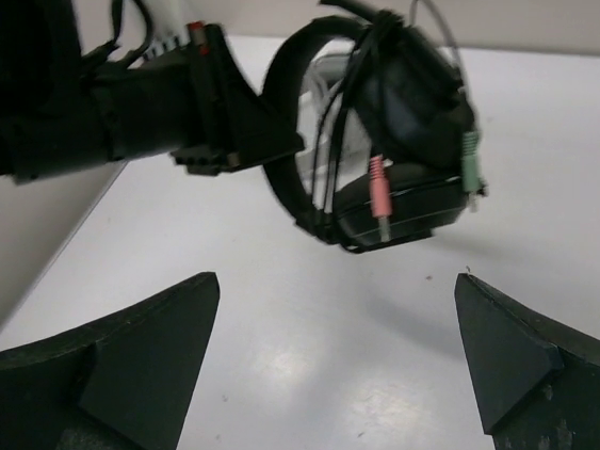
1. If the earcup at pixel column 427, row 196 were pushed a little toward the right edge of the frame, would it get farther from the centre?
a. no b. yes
b
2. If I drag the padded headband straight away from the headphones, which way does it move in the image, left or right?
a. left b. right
a
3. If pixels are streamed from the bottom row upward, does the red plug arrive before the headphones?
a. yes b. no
a
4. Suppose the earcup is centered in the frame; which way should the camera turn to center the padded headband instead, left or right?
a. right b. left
b
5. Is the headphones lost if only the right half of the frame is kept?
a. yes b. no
b
